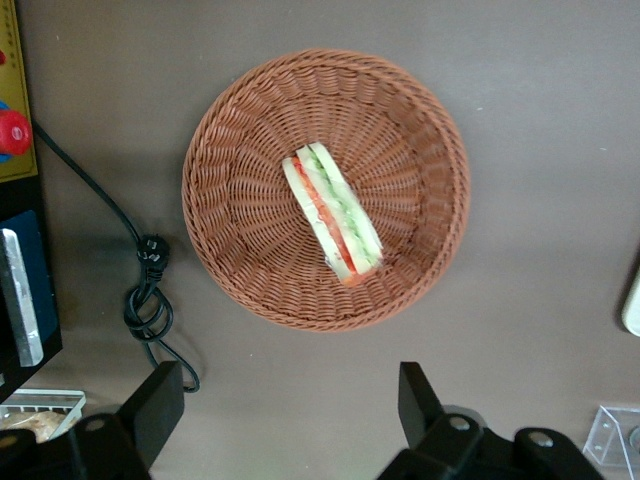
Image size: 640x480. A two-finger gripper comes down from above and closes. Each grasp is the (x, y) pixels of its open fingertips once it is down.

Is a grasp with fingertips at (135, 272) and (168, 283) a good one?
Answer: Yes

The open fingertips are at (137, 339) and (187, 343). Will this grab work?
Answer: No

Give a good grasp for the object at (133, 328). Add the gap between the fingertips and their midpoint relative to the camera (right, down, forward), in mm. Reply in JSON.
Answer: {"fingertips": [[122, 287], [172, 289]], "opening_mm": 63, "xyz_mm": [-219, 54, 482]}

